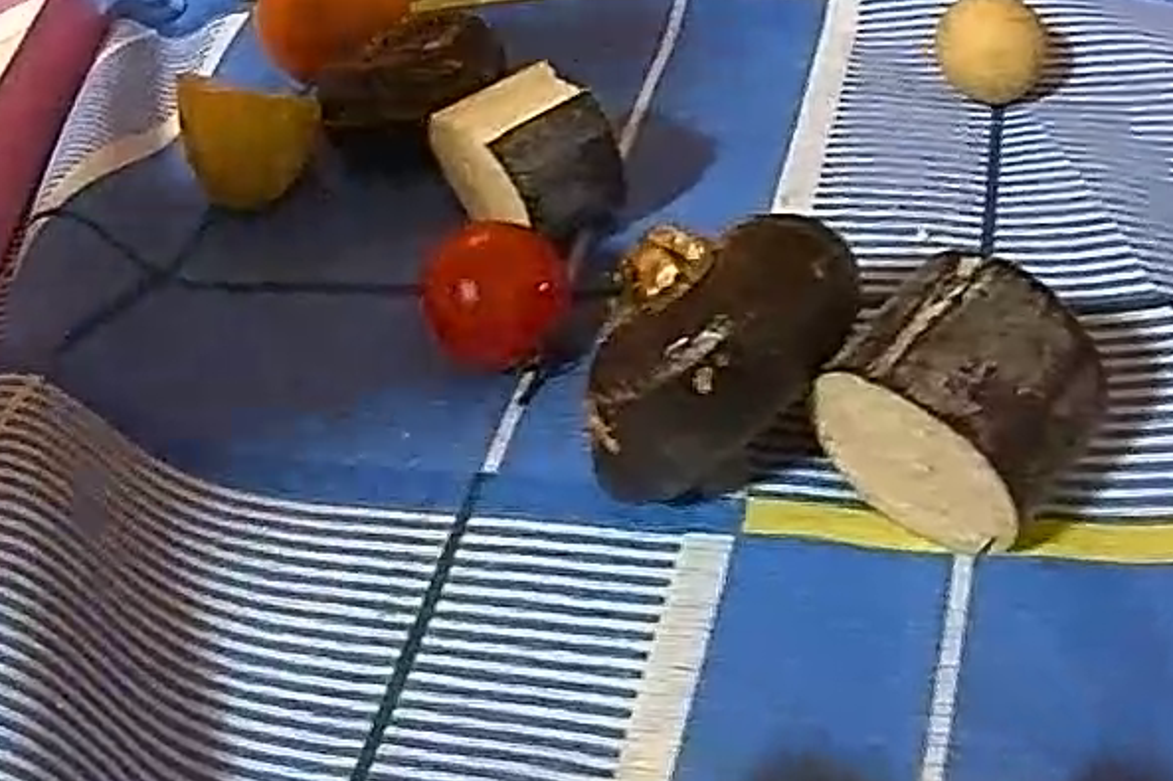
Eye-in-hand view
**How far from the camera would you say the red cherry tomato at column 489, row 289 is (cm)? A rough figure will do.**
About 20 cm.

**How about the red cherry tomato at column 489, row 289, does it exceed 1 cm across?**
yes

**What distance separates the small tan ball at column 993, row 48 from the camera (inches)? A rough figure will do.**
Roughly 9 in from the viewpoint.

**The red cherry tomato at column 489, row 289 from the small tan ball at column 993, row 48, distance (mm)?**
Roughly 111 mm.

